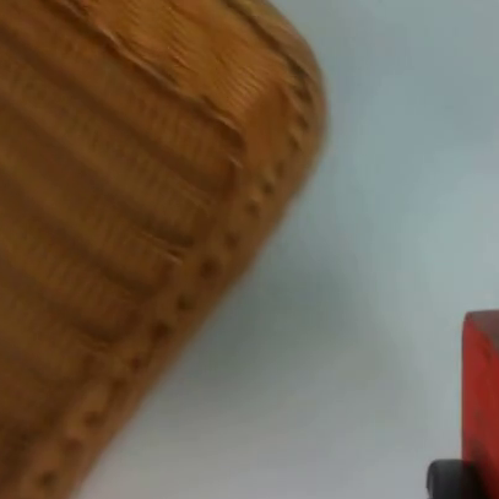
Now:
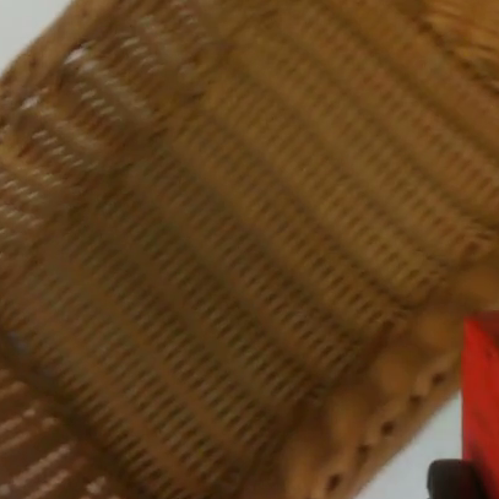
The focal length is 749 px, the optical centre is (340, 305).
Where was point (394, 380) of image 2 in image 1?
[63, 427]
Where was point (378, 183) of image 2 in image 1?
[62, 210]
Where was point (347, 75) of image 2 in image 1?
[16, 98]
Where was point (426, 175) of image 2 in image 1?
[112, 196]
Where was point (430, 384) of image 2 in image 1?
[84, 428]
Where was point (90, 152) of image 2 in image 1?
out of view
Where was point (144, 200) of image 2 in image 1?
out of view
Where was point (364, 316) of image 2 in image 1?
[64, 356]
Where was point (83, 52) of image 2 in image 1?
out of view
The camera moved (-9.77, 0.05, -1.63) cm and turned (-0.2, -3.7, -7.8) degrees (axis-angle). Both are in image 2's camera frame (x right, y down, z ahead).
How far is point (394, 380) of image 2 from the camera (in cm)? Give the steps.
Same point in image 1: (63, 427)
Lens distortion: small
With the camera's turn undone = (63, 427) rotated by (0.2, 3.7, 7.8) degrees = (103, 387)
Parallax in x = 103 − 394 = -291 px
Pixels from centre = 103 − 340 = -237 px
Depth = (focal length × move right − pixels from centre × move ahead) / parallax = (749 × (-9.77) − (-237) × (-1.63)) / (-291) = (-7317.73 − 386.31) / (-291) = -7704.04 / (-291) = 26.5 cm
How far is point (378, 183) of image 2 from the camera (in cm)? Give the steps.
Same point in image 1: (62, 210)
Lens distortion: small
With the camera's turn undone = (62, 210) rotated by (0.2, 3.7, 7.8) degrees = (131, 176)
Parallax in x = 131 − 378 = -247 px
Pixels from centre = 131 − 340 = -209 px
Depth = (focal length × move right − pixels from centre × move ahead) / parallax = (749 × (-9.77) − (-209) × (-1.63)) / (-247) = (-7317.73 − 340.67) / (-247) = -7658.4 / (-247) = 31.0 cm
